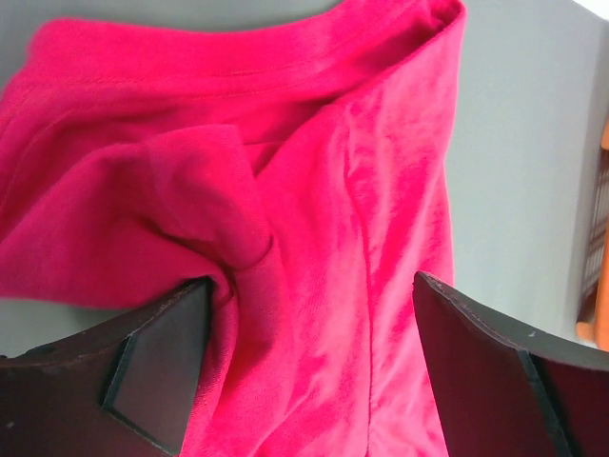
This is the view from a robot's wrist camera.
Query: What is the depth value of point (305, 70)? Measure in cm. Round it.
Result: 14 cm.
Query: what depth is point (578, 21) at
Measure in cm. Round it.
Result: 31 cm.
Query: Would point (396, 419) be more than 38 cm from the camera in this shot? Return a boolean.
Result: False
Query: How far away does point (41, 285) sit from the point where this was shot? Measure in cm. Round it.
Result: 11 cm.
